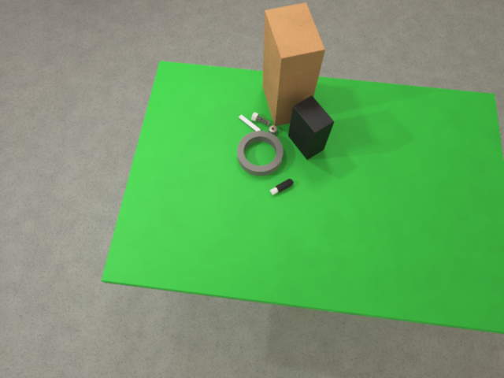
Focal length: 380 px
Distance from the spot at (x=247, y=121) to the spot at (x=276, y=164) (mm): 140
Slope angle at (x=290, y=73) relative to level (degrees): 90
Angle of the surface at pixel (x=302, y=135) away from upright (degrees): 0
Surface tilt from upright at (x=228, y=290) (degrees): 90
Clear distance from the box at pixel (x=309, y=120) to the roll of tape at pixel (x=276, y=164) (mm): 32
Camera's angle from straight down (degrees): 22
